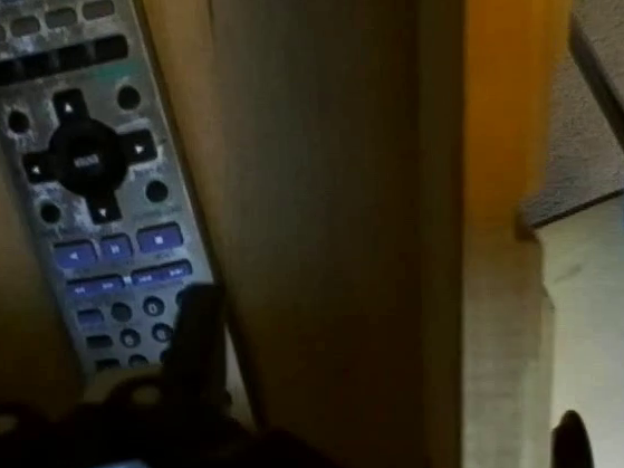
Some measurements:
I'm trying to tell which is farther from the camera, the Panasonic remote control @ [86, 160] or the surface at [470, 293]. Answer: The Panasonic remote control @ [86, 160].
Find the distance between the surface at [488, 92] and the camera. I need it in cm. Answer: About 12.3 cm.
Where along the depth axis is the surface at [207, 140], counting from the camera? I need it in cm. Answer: About 22.9 cm.
